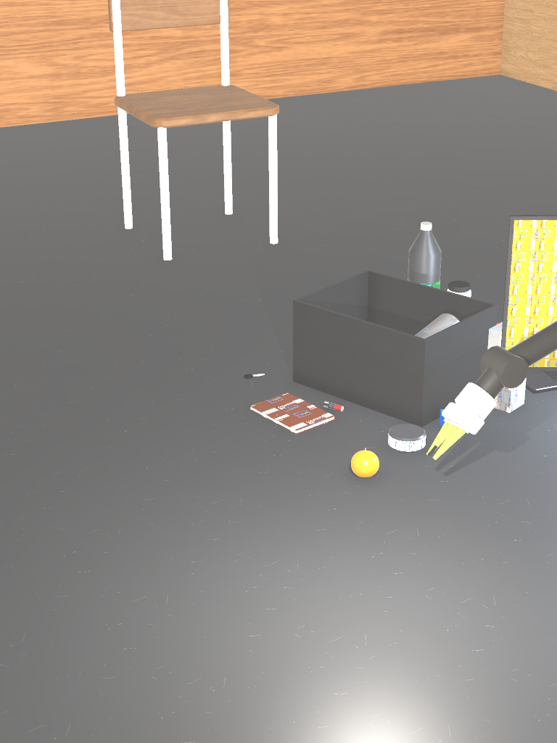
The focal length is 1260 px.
Which sits further from the lens, the spot at pixel (132, 302) or the spot at pixel (531, 326)?

Comparing how far the spot at pixel (531, 326) and the spot at pixel (132, 302) are from the camera, the farther is the spot at pixel (132, 302).

Which sits further from the lens, the spot at pixel (449, 279) or the spot at pixel (425, 434)?

Comparing how far the spot at pixel (425, 434) and the spot at pixel (449, 279) are from the camera, the farther is the spot at pixel (449, 279).

Which sits further from the lens, the spot at pixel (397, 306) or the can at pixel (407, 437)?

Comparing how far the can at pixel (407, 437) and the spot at pixel (397, 306) are from the camera, the farther is the spot at pixel (397, 306).

Which sits further from the lens, the spot at pixel (220, 308) or the book at pixel (292, 413)?

Comparing how far the book at pixel (292, 413) and the spot at pixel (220, 308) are from the camera, the farther is the spot at pixel (220, 308).

The book at pixel (292, 413) and the spot at pixel (132, 302): distance in feet?

distance from the book at pixel (292, 413) to the spot at pixel (132, 302) is roughly 3.0 feet

I'd like the distance from the camera to the spot at pixel (411, 275). Answer in feet.

The estimated depth of the spot at pixel (411, 275) from the camera is 11.2 feet.

